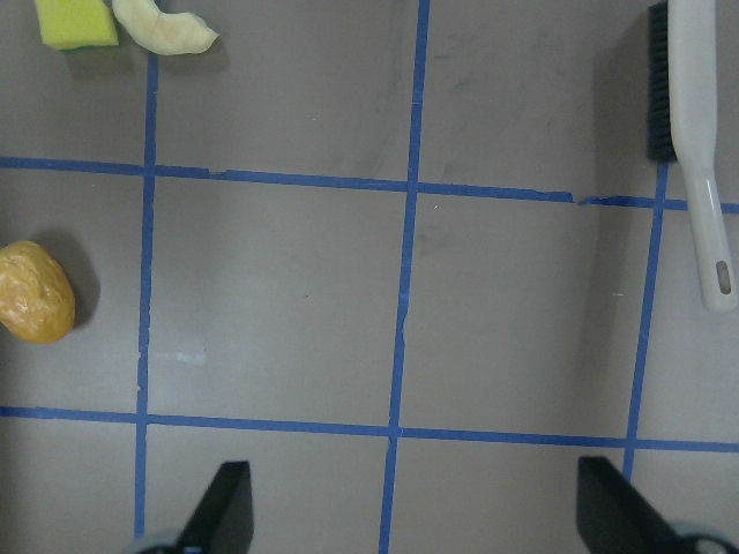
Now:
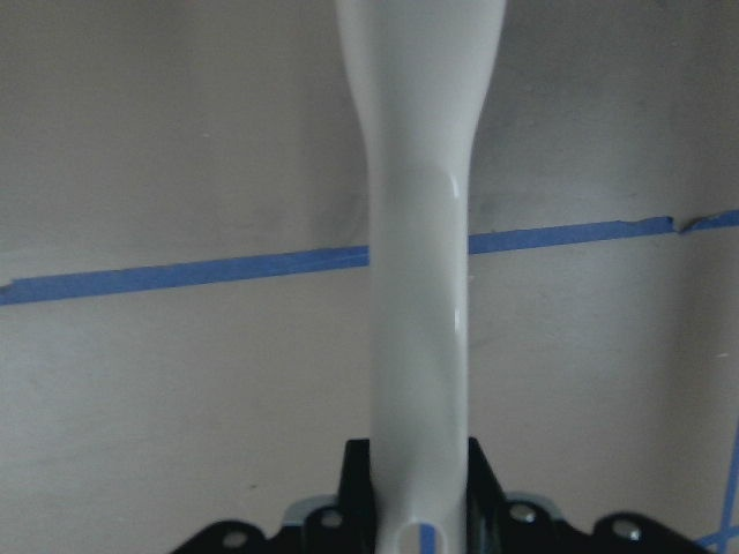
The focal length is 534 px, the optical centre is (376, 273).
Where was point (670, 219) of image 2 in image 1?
[570, 194]
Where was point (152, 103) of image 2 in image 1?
[294, 103]
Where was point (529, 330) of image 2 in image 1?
[472, 245]
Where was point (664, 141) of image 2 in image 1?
[564, 147]
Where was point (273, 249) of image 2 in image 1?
[335, 174]
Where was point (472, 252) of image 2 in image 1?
[438, 192]
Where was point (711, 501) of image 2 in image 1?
[620, 410]
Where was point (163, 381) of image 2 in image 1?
[277, 229]
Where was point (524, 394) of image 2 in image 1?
[468, 284]
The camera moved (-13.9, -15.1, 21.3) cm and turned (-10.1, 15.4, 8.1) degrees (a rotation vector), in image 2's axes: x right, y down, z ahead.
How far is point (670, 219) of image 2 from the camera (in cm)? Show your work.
In image 1: (570, 194)
Lens distortion: small
With the camera's turn undone = (570, 194) rotated by (10.1, -15.4, -8.1) degrees = (405, 85)
Disparity in x = 405 - 670 = -265 px
Pixels from centre = 405 - 376 = 29 px
Depth = (focal length * move right - pixels from centre * move ahead) / disparity = (534 * (-13.9) - 29 * 21.3) / (-265) = (-7422.6 - 617.7) / (-265) = -8040.3 / (-265) = 30.3 cm
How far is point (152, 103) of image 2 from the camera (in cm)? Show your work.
In image 1: (294, 103)
Lens distortion: small
With the camera's turn undone = (294, 103) rotated by (10.1, -15.4, -8.1) degrees = (88, -3)
Disparity in y = -3 - 103 = -106 px
Pixels from centre = -3 - 273 = -276 px
Depth = (focal length * move down - pixels from centre * move ahead) / disparity = (534 * (-15.1) - (-276) * 21.3) / (-106) = (-8063.4 - (-5878.8)) / (-106) = -2184.6 / (-106) = 20.6 cm
